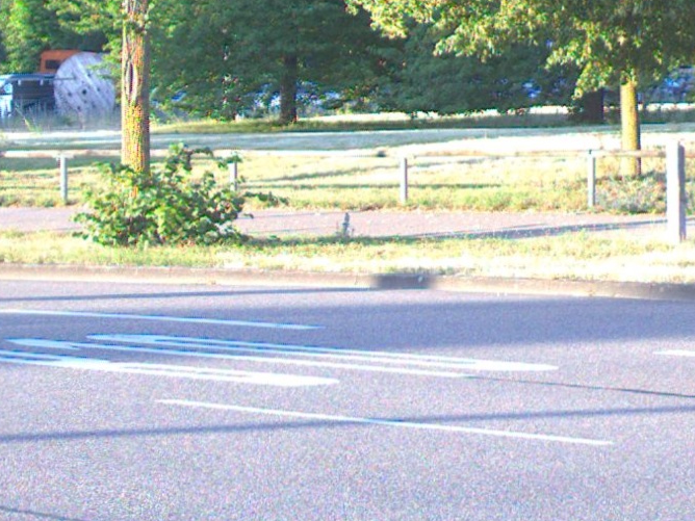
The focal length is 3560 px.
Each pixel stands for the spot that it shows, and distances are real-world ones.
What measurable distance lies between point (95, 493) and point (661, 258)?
17459 millimetres

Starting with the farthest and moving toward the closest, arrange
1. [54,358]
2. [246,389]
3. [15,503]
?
[54,358], [246,389], [15,503]

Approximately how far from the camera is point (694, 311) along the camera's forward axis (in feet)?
82.5

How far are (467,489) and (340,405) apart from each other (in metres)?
3.75

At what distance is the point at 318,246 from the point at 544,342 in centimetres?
1064

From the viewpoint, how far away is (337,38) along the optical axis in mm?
78001

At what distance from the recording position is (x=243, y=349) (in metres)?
21.4

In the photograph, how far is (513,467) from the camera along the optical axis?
14543mm

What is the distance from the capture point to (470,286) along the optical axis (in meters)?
28.4

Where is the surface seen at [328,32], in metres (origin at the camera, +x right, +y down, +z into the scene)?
(-0.42, -4.94, 77.85)

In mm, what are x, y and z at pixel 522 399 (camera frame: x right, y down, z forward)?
(878, 691, 17870)

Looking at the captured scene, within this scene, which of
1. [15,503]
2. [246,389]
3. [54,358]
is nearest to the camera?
[15,503]

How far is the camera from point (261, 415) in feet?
55.4

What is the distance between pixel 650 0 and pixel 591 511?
25837 mm

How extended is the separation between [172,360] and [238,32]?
5869cm

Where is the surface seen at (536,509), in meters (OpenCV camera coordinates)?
(0.69, 0.91, 13.14)

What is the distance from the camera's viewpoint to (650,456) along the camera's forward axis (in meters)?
15.0

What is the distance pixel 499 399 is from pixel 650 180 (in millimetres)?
22769

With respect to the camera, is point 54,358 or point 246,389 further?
point 54,358

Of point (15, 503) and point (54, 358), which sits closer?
point (15, 503)

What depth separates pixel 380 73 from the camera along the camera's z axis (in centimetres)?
7822

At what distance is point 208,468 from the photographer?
47.4ft
